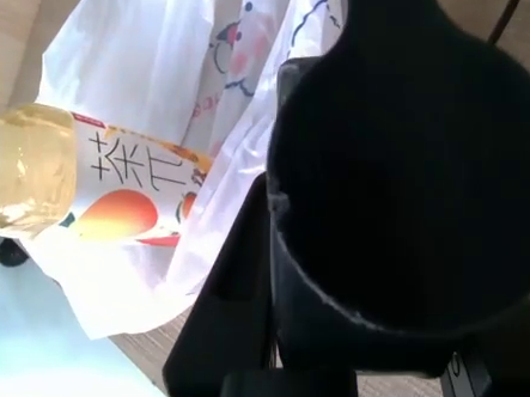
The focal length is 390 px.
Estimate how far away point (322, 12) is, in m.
0.205
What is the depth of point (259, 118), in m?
0.212
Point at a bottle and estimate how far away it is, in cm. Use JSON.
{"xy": [44, 169], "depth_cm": 17.7}
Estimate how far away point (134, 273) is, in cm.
24.9
